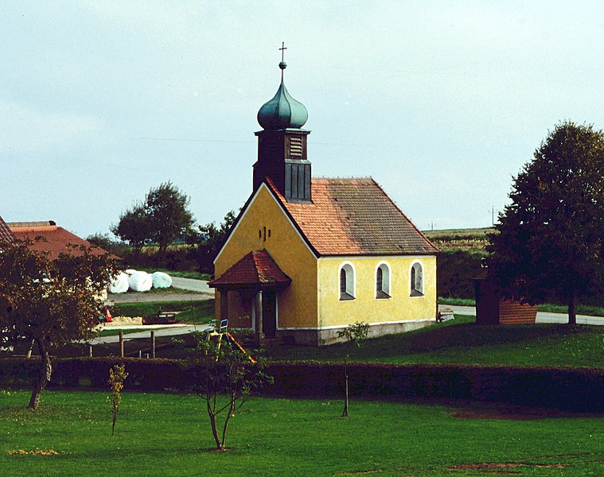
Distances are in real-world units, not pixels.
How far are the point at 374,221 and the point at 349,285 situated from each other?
16.0ft

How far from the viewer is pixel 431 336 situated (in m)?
49.3

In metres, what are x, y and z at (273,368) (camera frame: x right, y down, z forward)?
(-1.14, 5.18, 39.72)

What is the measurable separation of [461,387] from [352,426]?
25.0ft

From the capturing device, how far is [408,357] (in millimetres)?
44812

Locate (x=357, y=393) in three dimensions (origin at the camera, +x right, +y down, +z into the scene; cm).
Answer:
(216, 600, 3869)

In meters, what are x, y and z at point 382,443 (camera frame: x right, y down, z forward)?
(2.24, 5.70, 27.77)

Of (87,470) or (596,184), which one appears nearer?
(87,470)

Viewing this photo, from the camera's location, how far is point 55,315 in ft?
113

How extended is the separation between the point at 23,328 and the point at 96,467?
11.8m

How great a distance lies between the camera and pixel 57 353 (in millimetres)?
51344

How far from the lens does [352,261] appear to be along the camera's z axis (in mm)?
52406

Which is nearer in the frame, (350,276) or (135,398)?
(135,398)

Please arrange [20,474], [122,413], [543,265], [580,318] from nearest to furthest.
[20,474], [122,413], [543,265], [580,318]

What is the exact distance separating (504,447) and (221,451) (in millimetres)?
7532

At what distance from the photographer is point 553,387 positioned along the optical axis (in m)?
35.6

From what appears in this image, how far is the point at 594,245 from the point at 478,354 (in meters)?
7.56

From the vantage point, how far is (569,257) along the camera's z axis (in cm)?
4569

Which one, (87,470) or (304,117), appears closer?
(87,470)

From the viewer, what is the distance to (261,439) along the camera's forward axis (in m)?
28.7

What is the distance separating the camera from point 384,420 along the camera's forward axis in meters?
32.8

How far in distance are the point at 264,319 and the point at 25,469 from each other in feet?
95.0

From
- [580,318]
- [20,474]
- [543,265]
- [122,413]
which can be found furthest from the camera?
[580,318]
